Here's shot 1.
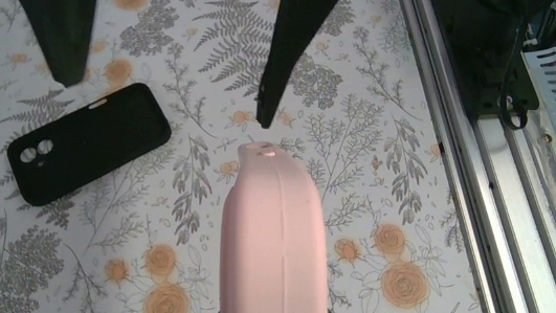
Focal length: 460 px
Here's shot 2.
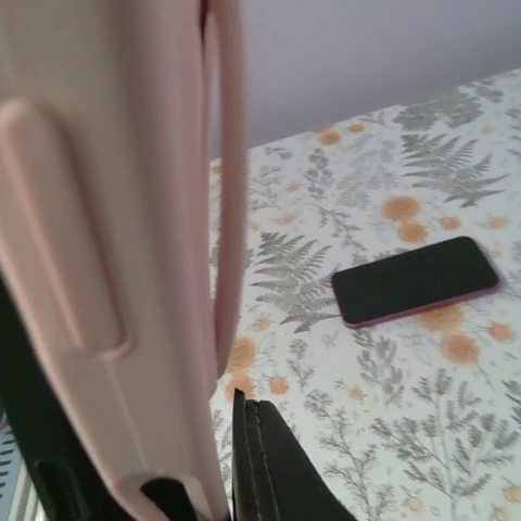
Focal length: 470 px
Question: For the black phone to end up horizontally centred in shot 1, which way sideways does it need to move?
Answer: right

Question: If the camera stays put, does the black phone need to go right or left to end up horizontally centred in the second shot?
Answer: left

